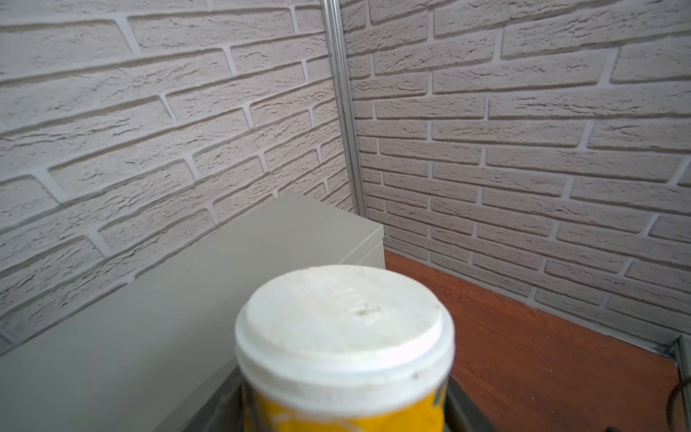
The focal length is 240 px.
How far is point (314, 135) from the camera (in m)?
0.647
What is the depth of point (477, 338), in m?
0.529
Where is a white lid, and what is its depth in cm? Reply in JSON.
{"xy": [344, 333], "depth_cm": 6.1}
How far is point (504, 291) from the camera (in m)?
0.656
